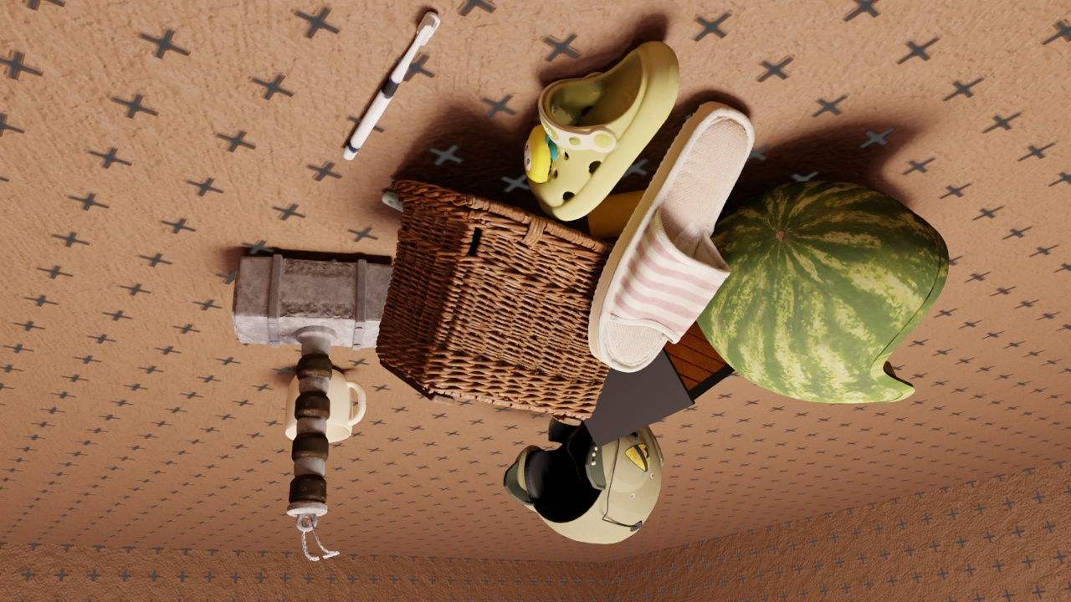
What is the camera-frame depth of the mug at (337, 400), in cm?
115.7
